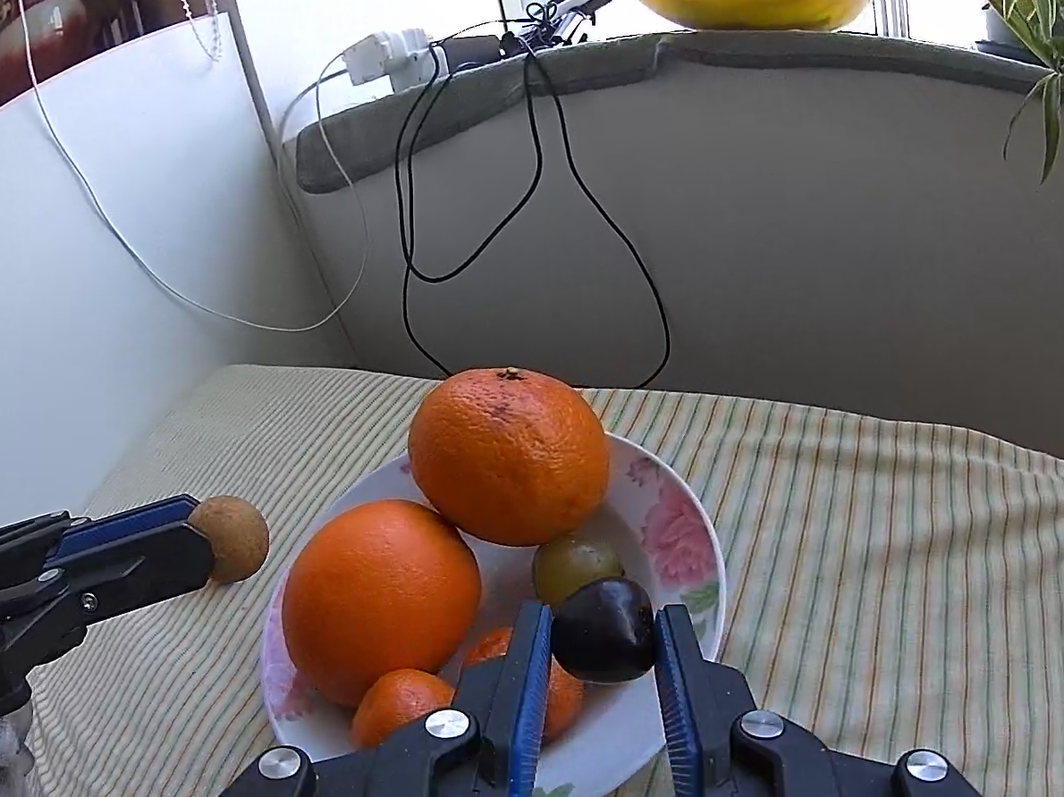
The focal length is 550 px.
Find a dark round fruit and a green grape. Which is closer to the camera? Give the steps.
Dark round fruit: at (604, 619), depth ≈ 11.3 cm
Green grape: at (565, 563), depth ≈ 19.0 cm
Compare the depths: 11.3 < 19.0
Closer: dark round fruit
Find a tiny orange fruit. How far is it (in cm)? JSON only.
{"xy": [401, 696], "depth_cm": 13.8}
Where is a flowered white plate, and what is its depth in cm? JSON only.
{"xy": [654, 523], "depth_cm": 20.4}
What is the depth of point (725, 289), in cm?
42.9
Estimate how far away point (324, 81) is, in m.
0.468
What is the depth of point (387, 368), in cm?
65.8
